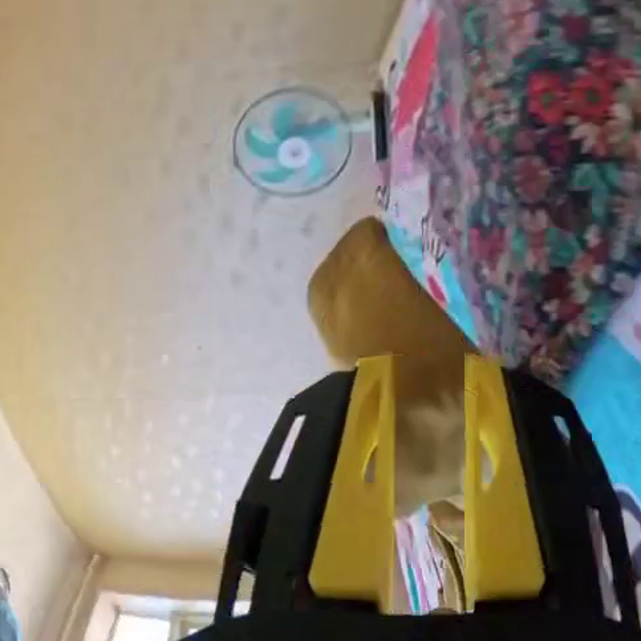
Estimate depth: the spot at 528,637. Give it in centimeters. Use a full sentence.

The spot at 528,637 sits 3.4 centimeters from the camera.

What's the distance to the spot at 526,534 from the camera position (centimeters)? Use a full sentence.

Looking through the camera, the spot at 526,534 is about 5.5 centimeters away.

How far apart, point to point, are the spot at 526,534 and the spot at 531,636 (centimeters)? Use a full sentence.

In the real scene, the spot at 526,534 and the spot at 531,636 are separated by 2.3 centimeters, point to point.

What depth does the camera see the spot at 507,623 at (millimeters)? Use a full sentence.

The camera sees the spot at 507,623 at a depth of 38 millimeters.

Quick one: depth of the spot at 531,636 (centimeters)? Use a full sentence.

The spot at 531,636 sits 3.4 centimeters from the camera.

